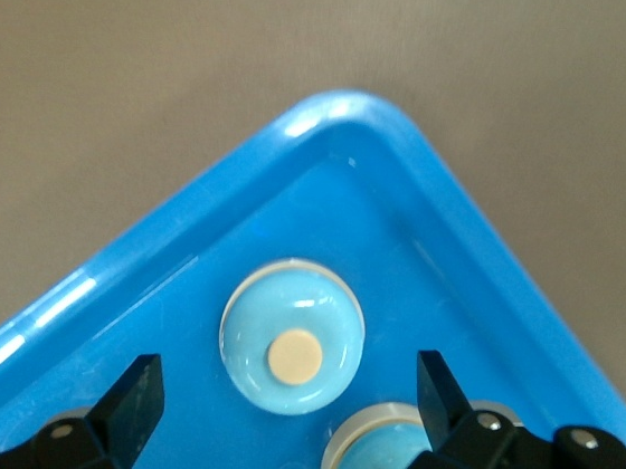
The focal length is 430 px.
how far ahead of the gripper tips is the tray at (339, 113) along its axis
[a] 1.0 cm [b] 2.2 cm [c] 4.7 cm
b
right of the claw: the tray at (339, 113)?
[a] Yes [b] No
a
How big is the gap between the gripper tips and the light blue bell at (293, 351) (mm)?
3 mm
